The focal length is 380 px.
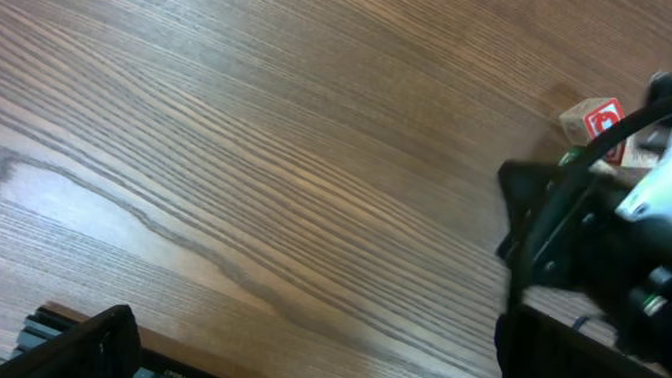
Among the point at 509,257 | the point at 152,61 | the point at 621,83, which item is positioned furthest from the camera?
the point at 621,83

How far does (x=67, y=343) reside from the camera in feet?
0.23

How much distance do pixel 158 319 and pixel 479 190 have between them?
1.030 feet

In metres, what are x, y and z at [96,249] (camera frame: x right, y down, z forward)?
(-0.211, 0.053, 0.328)

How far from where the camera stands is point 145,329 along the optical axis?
0.35 metres

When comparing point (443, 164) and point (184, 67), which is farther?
point (443, 164)

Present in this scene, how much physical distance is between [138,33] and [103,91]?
0.180 feet

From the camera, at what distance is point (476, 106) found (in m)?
0.33

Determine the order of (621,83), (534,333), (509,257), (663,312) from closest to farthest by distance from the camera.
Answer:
(534,333) < (663,312) < (509,257) < (621,83)

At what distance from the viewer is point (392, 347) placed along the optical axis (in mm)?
369

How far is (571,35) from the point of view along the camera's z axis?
322mm

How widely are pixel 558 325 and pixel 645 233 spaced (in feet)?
0.47

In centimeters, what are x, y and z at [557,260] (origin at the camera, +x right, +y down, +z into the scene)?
(11.9, 3.9, 20.8)

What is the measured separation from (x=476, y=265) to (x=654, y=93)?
203 mm

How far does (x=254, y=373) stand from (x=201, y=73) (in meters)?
0.28

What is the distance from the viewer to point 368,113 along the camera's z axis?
0.32 meters

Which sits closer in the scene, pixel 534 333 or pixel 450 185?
pixel 534 333

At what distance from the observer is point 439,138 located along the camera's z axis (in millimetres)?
331

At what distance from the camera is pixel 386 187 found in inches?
13.25

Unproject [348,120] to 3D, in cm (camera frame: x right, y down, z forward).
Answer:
(1.0, -5.7, 32.3)

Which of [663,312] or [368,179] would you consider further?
[368,179]

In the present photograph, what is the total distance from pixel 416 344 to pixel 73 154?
1.153 feet

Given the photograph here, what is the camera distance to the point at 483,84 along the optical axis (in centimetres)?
32.5
